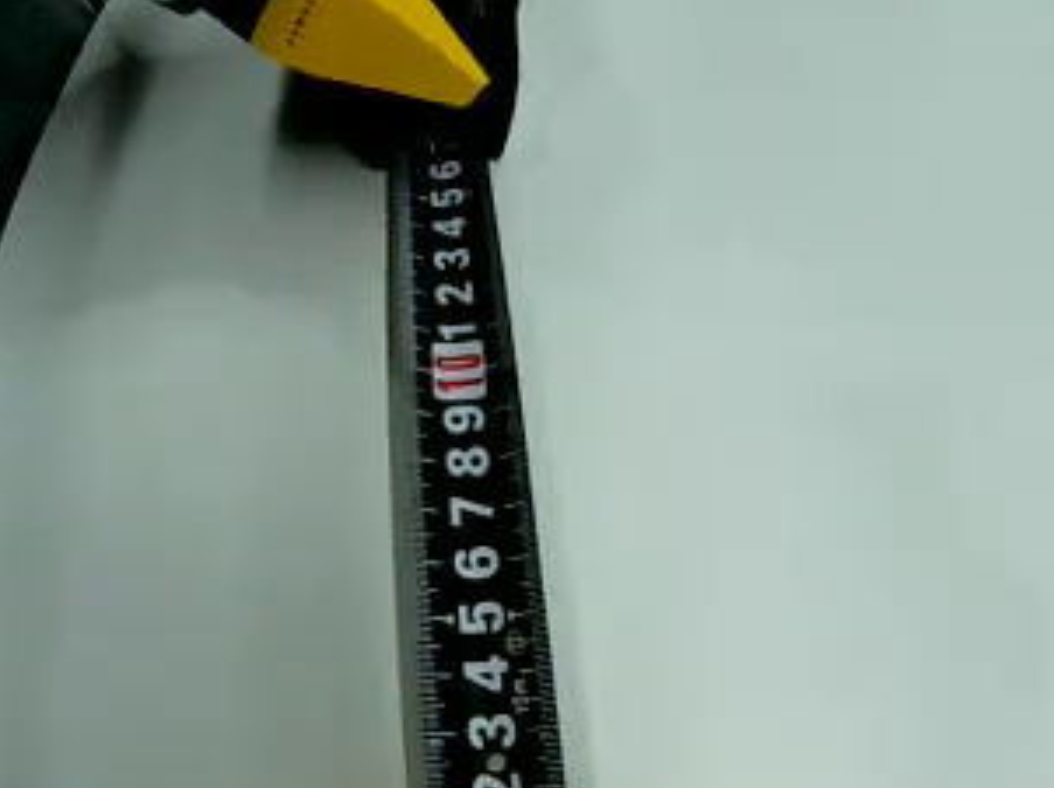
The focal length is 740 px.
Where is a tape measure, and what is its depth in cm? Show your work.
Pixel: (481, 674)
Opposite edges: (405, 539), (534, 523)
Size in pixels = √((534 - 405)² + (539 - 523)²) = 130 px
Actual size ≈ 2.2 cm
Depth = focal length × actual size / size in pixels = 740 × 2.2 / 130 = 12.5 cm
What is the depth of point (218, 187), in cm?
18.2
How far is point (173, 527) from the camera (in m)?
0.148
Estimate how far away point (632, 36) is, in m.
0.201
